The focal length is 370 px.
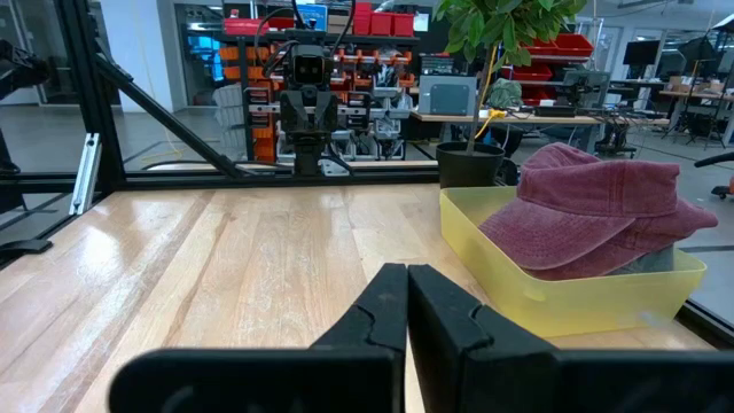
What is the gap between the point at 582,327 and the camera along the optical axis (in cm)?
34.8

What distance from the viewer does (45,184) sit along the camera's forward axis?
0.679 metres

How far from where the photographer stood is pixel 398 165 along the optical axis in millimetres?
839

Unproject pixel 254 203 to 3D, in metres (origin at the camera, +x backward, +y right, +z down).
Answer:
(-0.651, -0.203, -0.011)

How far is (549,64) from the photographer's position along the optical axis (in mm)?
3353

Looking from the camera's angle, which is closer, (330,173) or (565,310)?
(565,310)

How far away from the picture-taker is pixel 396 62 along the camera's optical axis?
7.632ft

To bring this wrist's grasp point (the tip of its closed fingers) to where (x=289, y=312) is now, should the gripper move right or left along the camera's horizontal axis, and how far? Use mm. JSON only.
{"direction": "left", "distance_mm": 91}

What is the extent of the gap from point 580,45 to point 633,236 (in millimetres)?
3571

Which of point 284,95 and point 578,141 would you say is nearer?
point 284,95

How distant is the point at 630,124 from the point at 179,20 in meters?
5.066

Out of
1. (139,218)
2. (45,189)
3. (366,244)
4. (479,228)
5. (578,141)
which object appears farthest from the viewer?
(578,141)

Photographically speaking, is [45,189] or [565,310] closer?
[565,310]

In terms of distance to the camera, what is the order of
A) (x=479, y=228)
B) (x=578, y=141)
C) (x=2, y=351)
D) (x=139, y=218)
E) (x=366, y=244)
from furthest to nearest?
(x=578, y=141) > (x=139, y=218) > (x=366, y=244) > (x=479, y=228) > (x=2, y=351)

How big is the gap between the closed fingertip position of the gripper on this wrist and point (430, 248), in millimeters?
409

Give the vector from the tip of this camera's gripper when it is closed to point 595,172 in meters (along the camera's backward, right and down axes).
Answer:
(-0.254, 0.212, -0.055)

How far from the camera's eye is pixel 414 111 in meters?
2.408

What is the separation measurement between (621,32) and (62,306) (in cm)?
576.4

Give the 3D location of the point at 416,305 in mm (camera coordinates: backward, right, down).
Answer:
(-87, 11, 22)

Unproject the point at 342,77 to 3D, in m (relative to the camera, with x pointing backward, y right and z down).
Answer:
(-2.297, -0.168, -0.819)

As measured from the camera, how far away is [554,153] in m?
0.452

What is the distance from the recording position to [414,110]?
2408mm

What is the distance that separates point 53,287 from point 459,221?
18.49 inches

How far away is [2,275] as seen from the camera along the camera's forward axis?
1.383ft

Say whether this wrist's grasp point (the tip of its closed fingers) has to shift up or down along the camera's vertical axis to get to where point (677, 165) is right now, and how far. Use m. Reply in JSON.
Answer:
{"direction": "up", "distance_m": 0.059}

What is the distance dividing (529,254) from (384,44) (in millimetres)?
2193

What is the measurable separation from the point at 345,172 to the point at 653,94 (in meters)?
5.397
